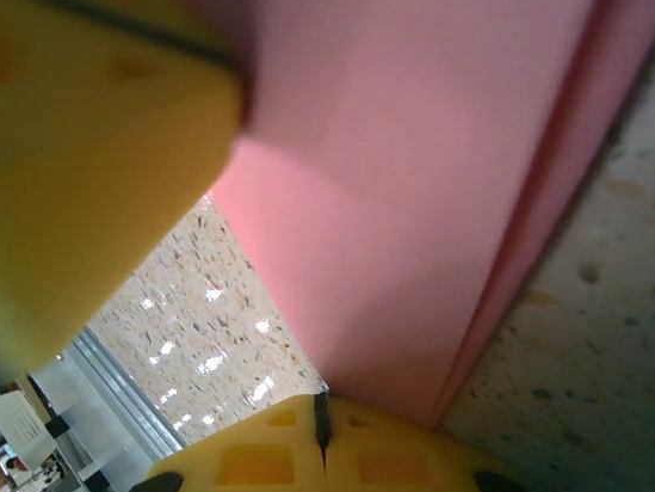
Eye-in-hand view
Query: Quick one: depth of the spot at pixel x=38, y=407?
[A] 0.15 m
[B] 0.32 m
[C] 0.69 m
[D] 1.48 m
Result: D
Query: Quick one: depth of the spot at pixel x=319, y=436?
[A] 0.07 m
[B] 0.04 m
Result: A
Query: Quick one: depth of the spot at pixel x=424, y=125?
[A] 0.26 m
[B] 0.05 m
[C] 0.15 m
[D] 0.08 m
Result: B
Query: Quick one: depth of the spot at pixel x=307, y=403?
[A] 0.05 m
[B] 0.09 m
[C] 0.03 m
[D] 0.02 m
Result: B
Query: Quick one: depth of the spot at pixel x=110, y=69?
[A] 0.07 m
[B] 0.04 m
[C] 0.02 m
[D] 0.03 m
Result: B
Query: Quick one: depth of the spot at pixel x=354, y=401?
[A] 0.16 m
[B] 0.08 m
[C] 0.04 m
[D] 0.30 m
Result: B
